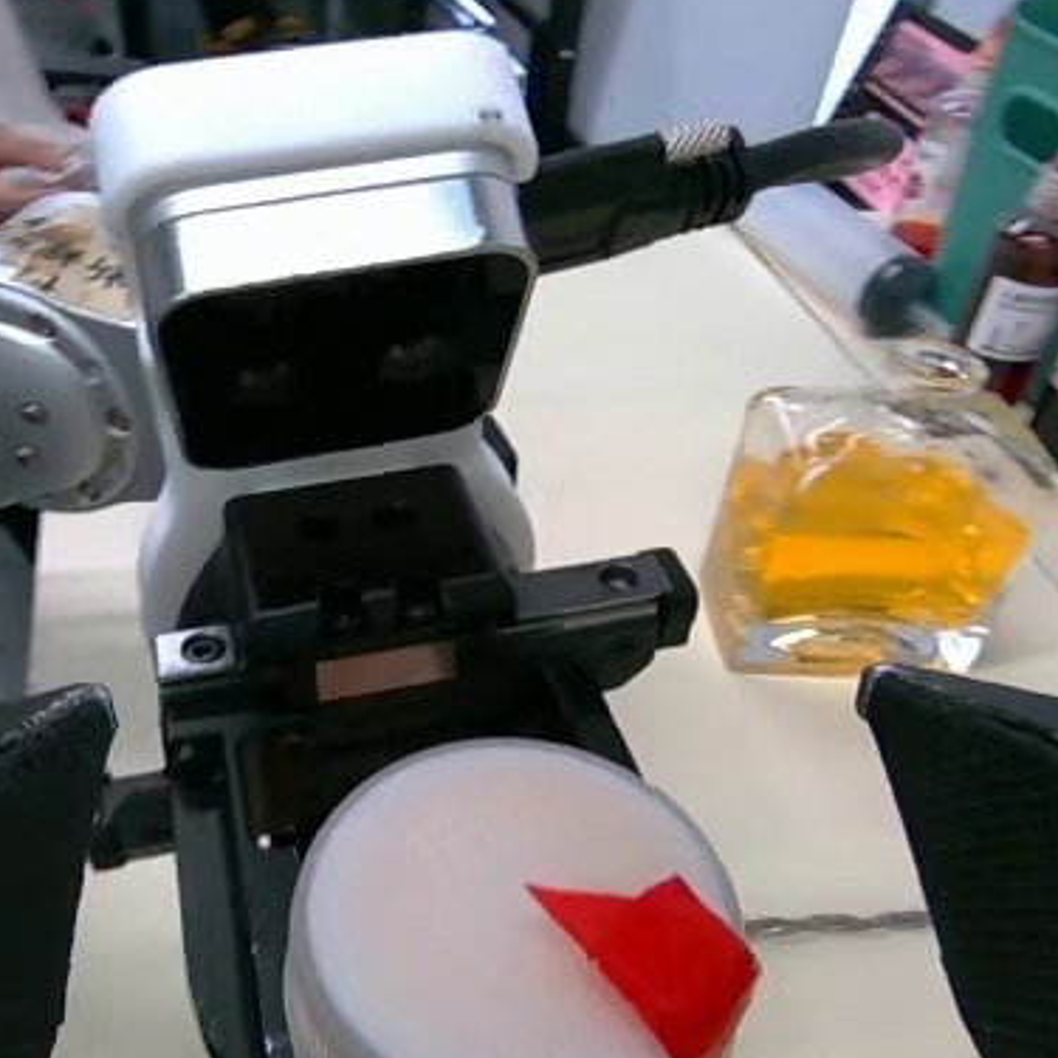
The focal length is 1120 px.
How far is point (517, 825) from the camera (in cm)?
9.5
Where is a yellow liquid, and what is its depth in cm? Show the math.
Location: (844, 540)
Edge pixels: (709, 552), (1019, 552)
Span in the image = 1019 - 709 = 310 px
Actual span ≈ 10.0 cm
Depth = focal length · actual span / span in the image = 1120 · 10.0 / 310 = 36.1 cm
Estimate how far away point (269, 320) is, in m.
0.116
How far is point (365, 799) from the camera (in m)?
0.096
